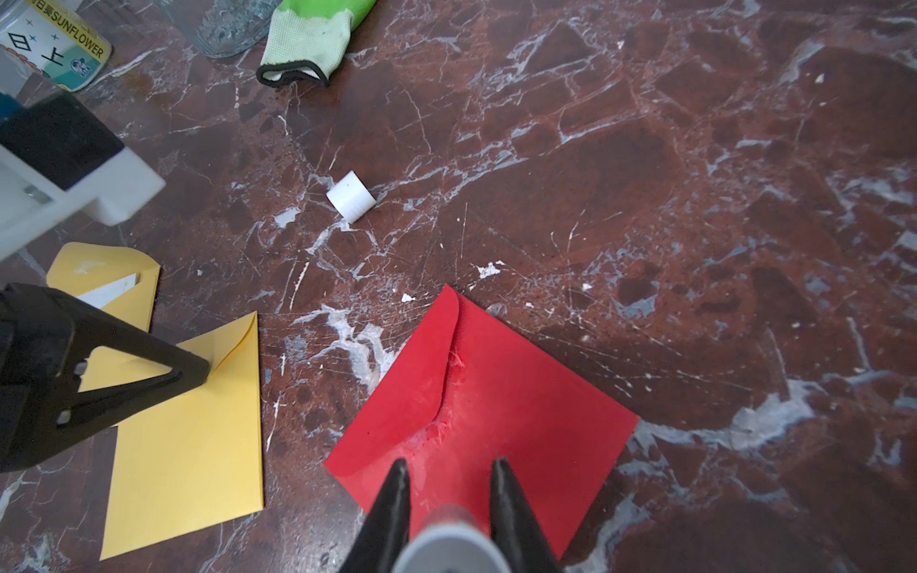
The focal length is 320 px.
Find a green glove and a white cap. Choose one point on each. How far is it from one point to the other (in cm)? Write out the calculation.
Green glove: pixel (313, 26), depth ≈ 29.1 cm
White cap: pixel (351, 199), depth ≈ 20.3 cm
Difference in the image plane ≈ 17.9 cm
Depth difference = 29.1 - 20.3 = 8.8 cm
Straight-line distance = sqrt(difference in the image plane^2 + depth difference^2) = sqrt(17.9^2 + 8.8^2) = 19.9 cm
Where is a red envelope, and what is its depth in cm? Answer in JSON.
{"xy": [475, 398], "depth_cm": 16.0}
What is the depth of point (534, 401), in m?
0.154
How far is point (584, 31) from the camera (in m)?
0.222
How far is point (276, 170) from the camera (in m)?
0.259
